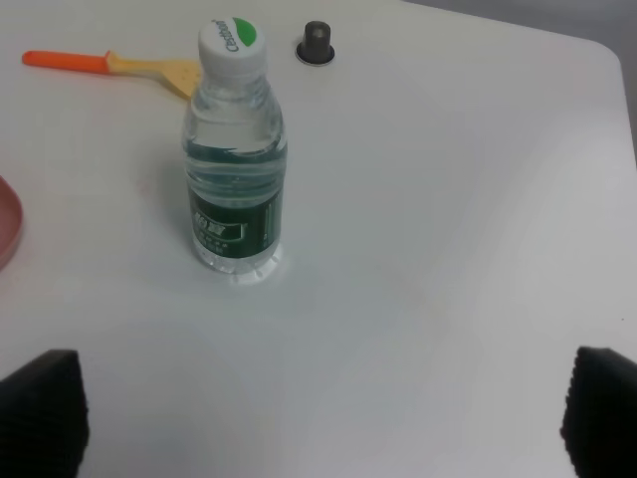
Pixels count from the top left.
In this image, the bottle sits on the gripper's left.
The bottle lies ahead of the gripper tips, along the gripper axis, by 218 mm.
